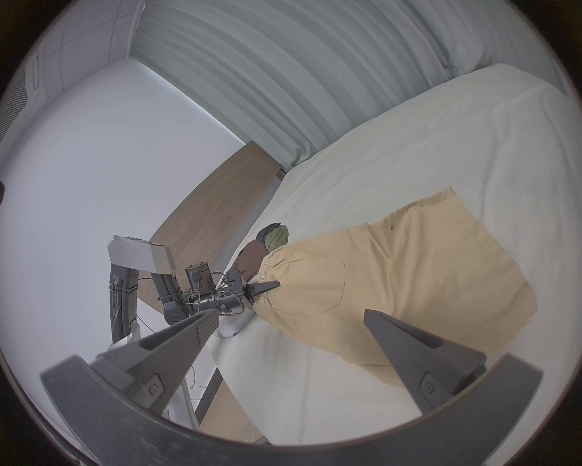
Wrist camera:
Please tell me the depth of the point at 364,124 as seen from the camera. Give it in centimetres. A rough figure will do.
As far as I can tell, the point at 364,124 is 86 centimetres from the camera.
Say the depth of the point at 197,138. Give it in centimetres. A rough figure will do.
The depth of the point at 197,138 is 108 centimetres.
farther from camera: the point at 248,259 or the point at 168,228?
Of the two, the point at 248,259 and the point at 168,228, the farther is the point at 168,228.
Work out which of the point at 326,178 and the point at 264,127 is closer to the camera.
Looking at the point at 326,178 and the point at 264,127, the camera sits closer to the point at 326,178.
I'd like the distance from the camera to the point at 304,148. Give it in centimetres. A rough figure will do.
The camera's distance to the point at 304,148 comes out to 126 centimetres.
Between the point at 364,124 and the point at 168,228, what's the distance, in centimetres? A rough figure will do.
Measured point to point, the point at 364,124 and the point at 168,228 are 142 centimetres apart.
